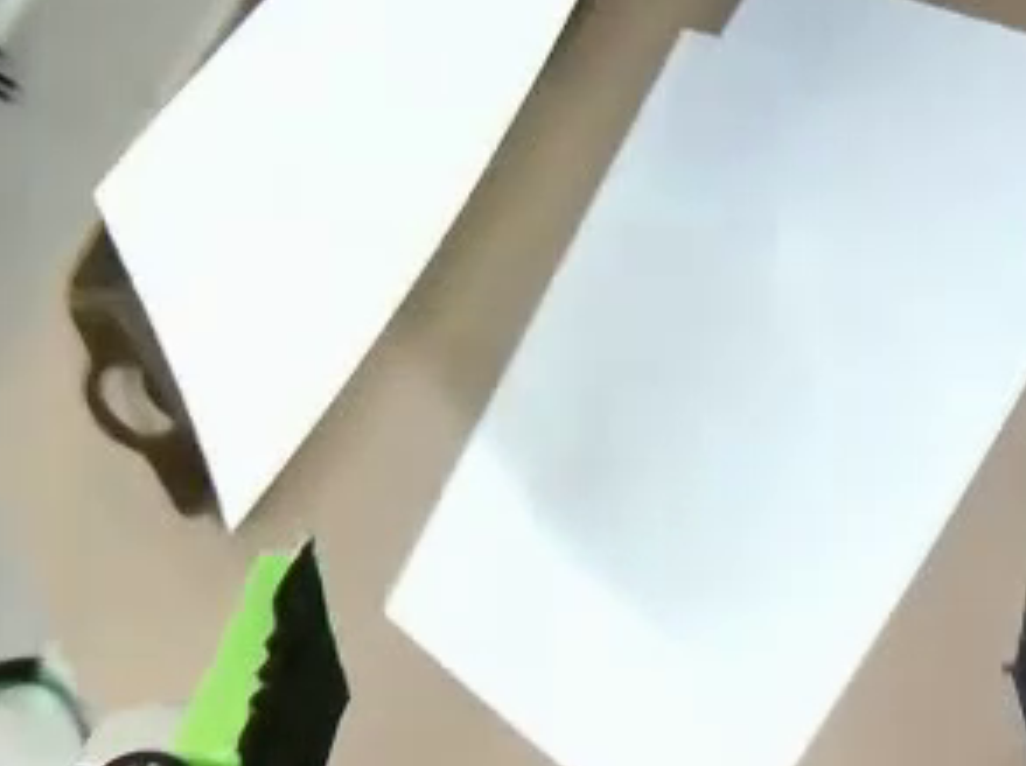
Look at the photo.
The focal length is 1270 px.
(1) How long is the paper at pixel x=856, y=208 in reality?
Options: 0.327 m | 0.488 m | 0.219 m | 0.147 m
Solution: 0.327 m
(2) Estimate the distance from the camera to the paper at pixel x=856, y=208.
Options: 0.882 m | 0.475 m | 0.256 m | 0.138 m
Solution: 0.475 m
